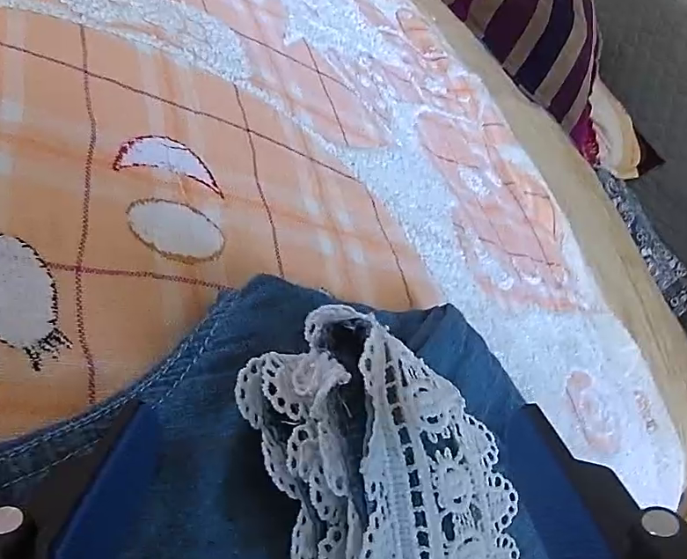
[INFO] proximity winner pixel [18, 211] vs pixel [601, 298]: pixel [18, 211]
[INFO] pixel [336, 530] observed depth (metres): 0.111
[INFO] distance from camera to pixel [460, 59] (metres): 0.689
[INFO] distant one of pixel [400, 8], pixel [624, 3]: pixel [624, 3]
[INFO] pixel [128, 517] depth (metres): 0.085
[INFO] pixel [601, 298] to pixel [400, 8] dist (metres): 0.380
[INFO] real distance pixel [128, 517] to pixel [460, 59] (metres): 0.724
